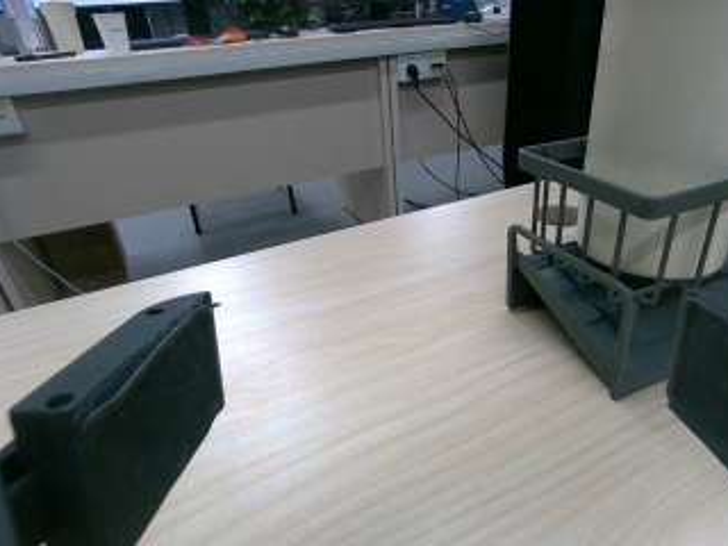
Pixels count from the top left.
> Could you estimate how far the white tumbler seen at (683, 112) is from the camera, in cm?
19.9
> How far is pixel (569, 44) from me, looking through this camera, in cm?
132.4
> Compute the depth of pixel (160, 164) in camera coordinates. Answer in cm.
143.3
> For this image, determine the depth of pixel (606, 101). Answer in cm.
22.5
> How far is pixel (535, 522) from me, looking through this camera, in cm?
18.1
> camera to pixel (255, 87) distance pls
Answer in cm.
142.5
